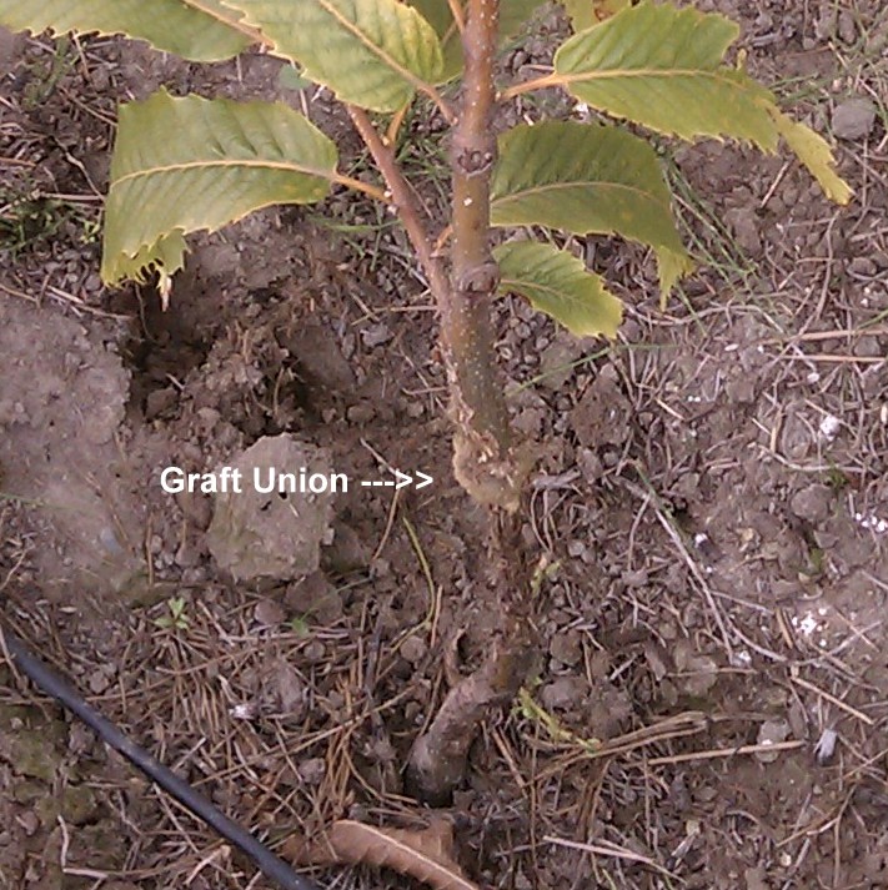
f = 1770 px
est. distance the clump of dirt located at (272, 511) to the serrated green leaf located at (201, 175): 0.293 m.
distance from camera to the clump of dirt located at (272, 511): 1.049 m.
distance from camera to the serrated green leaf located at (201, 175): 0.804 m.
